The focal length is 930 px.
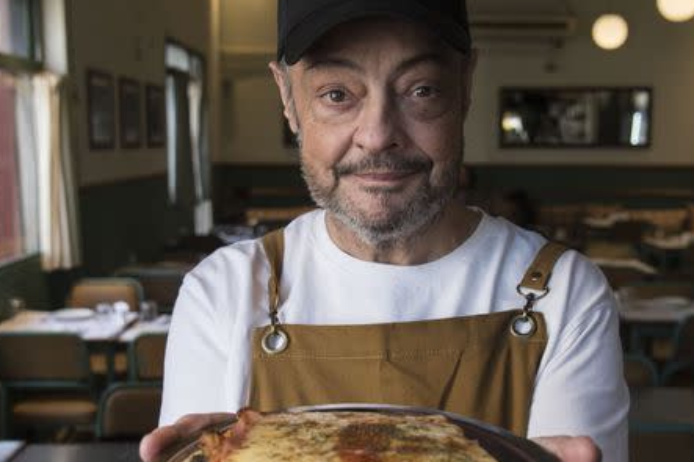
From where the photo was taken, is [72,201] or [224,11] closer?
[72,201]

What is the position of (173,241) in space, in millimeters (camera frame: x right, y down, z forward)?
(-1738, 113, 9444)

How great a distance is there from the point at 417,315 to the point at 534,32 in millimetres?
11345

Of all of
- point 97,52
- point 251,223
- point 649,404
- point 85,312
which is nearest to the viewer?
point 649,404

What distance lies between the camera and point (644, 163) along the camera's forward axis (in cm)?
1246

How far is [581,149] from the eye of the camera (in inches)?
492

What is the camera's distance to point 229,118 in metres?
12.7

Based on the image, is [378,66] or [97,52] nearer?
[378,66]

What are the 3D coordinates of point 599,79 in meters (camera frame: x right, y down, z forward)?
(3.37, -2.02, 12.37)

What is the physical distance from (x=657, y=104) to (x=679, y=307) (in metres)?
7.46

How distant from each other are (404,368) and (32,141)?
545 centimetres

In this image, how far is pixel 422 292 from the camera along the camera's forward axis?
4.21 ft

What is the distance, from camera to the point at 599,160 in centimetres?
1250

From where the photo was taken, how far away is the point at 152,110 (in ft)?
28.8

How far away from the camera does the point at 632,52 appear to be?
12344 millimetres

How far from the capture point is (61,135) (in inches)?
244

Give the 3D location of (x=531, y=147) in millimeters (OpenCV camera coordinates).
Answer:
(2491, -1116, 12496)

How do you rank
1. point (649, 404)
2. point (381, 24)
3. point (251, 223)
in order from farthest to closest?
point (251, 223)
point (649, 404)
point (381, 24)

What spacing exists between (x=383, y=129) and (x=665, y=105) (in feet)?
39.5

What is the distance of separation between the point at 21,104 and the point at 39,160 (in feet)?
1.22

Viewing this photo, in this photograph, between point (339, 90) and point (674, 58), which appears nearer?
point (339, 90)

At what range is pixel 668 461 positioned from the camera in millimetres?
3041

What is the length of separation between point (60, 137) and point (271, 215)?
583 centimetres
